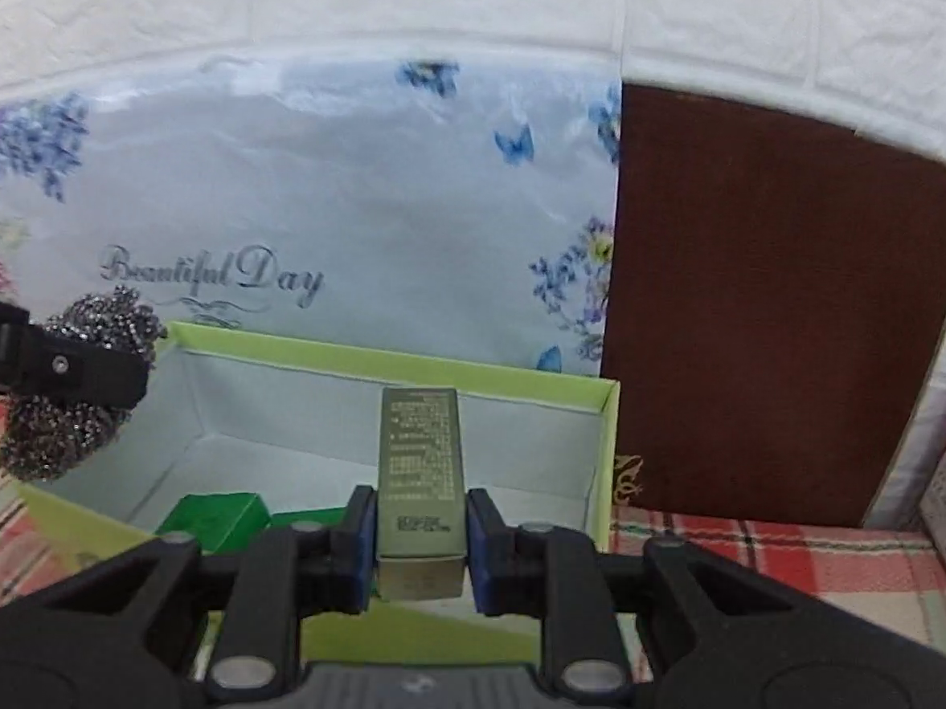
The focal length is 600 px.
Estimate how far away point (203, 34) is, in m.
0.302
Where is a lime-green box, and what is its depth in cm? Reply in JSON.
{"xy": [609, 447], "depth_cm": 25.8}
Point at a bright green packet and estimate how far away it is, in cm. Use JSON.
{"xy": [211, 519], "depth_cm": 29.0}
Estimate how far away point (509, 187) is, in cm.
28.1
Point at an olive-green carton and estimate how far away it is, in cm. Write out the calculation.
Pixel: (422, 487)
Edges: (378, 494), (465, 494)
Span in the image = 465 - 378 = 87 px
True span ~ 2.0 cm
Depth = focal length * true span / span in the image = 600 * 2.0 / 87 = 13.8 cm
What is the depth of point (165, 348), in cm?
36.4
